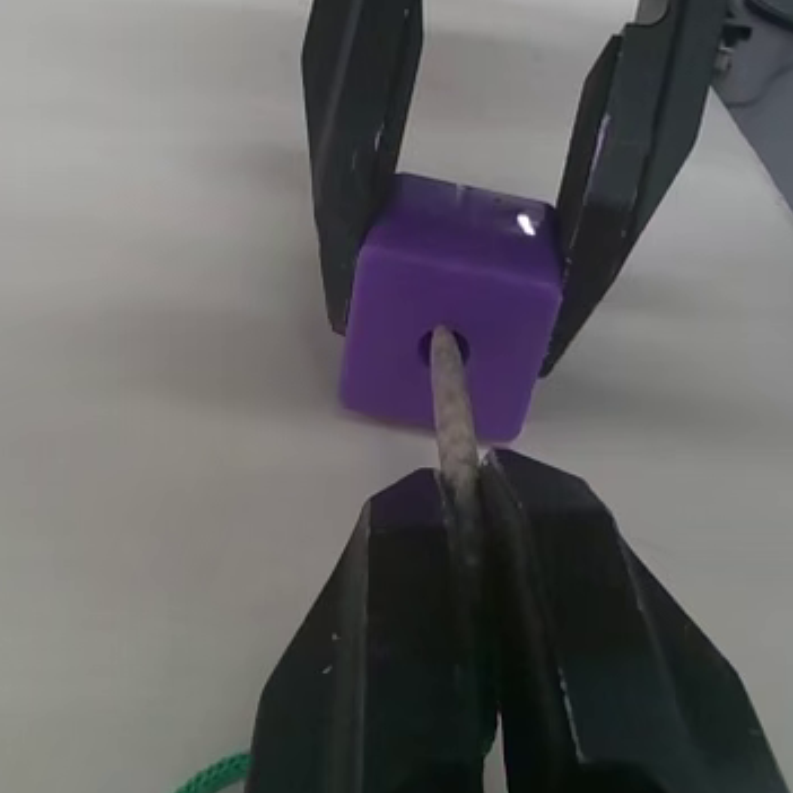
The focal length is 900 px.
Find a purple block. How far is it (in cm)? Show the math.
Location: (459, 258)
Edge pixels: (354, 288), (549, 327)
Size in the image = sqrt((549 - 354)^2 + (327 - 288)^2) = 199 px
True size ≈ 2.9 cm
Distance from the camera = focal length * true size / size in the image = 900 * 2.9 / 199 = 13.1 cm
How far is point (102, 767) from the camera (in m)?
0.099
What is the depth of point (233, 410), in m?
0.141
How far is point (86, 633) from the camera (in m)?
0.110
